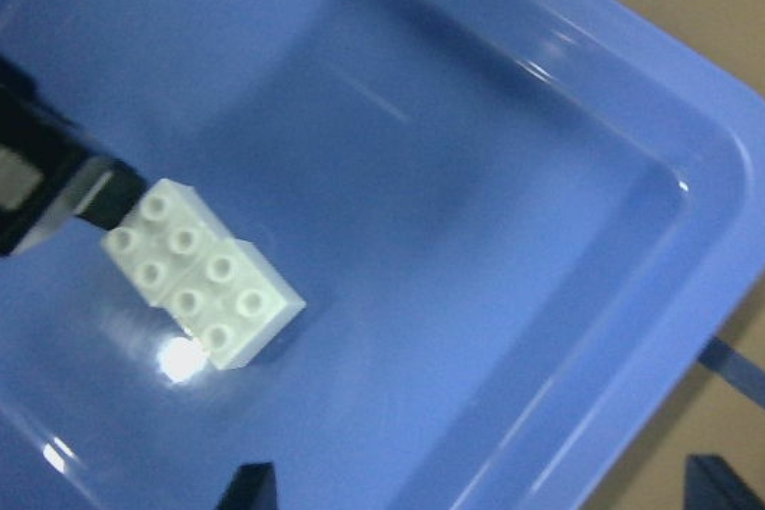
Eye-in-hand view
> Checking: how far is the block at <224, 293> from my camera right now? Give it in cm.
The block at <224, 293> is at a depth of 22.3 centimetres.
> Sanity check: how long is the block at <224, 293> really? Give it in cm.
The object referred to as the block at <224, 293> is roughly 6.5 centimetres long.
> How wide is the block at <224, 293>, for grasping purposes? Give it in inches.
For the block at <224, 293>, the width is 1.2 inches.
